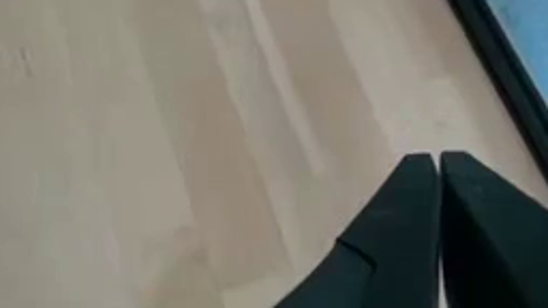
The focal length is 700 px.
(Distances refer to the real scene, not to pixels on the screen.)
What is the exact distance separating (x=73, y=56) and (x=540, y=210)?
450 mm

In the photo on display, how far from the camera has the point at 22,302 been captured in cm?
42.5

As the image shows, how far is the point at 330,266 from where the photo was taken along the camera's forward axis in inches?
2.75

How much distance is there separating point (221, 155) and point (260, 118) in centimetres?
3.8

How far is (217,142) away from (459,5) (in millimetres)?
225

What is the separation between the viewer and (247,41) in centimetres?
51.0

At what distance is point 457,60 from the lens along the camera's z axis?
0.520 meters

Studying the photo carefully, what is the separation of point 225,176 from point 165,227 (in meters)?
0.050

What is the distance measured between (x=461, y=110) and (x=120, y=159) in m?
0.242

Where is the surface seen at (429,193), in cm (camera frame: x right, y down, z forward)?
(2.0, 0.5, 9.0)

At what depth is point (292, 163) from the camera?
0.474m

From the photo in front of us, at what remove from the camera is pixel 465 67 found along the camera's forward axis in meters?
0.519

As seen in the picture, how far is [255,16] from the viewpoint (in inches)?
20.44

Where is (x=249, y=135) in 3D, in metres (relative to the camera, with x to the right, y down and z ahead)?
(-0.015, -0.013, 0.480)

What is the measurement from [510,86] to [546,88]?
112.9 centimetres

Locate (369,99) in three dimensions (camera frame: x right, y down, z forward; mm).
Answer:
(70, -40, 499)

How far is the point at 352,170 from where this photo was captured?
47.6 centimetres

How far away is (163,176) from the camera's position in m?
0.462
